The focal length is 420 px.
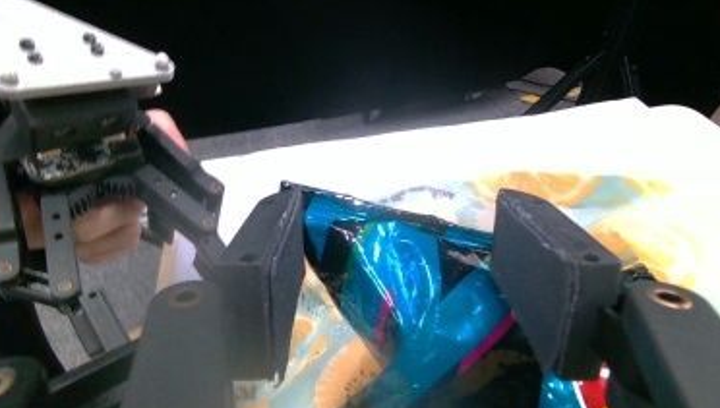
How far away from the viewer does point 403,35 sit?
1233mm

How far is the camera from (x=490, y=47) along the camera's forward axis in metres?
1.321

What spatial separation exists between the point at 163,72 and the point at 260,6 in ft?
3.421

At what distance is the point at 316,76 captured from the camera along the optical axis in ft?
4.172

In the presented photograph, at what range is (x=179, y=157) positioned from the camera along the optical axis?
21.7 centimetres

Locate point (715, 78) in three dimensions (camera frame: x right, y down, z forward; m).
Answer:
(0.908, -0.322, 1.058)

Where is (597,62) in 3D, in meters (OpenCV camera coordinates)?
(0.766, -0.457, 1.339)

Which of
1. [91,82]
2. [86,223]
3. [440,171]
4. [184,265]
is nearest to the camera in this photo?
[91,82]

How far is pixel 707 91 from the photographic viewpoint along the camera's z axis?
1085 mm

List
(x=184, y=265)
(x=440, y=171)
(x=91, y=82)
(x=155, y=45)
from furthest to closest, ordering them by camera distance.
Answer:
(x=155, y=45) > (x=440, y=171) > (x=184, y=265) > (x=91, y=82)

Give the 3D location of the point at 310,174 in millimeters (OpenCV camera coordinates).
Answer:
(-48, -29, 412)

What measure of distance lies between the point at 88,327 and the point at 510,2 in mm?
1365

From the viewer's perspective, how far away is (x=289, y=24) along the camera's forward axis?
3.750ft

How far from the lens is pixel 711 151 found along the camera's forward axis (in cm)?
43.3

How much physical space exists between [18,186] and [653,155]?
0.496 m

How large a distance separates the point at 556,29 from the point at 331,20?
0.726 m

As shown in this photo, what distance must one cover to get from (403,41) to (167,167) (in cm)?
115.2

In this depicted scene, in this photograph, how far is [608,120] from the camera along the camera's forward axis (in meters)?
0.453

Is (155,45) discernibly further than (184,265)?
Yes

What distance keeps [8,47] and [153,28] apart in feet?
3.550

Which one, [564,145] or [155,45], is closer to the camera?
[564,145]

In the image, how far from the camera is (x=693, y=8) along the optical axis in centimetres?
105.9
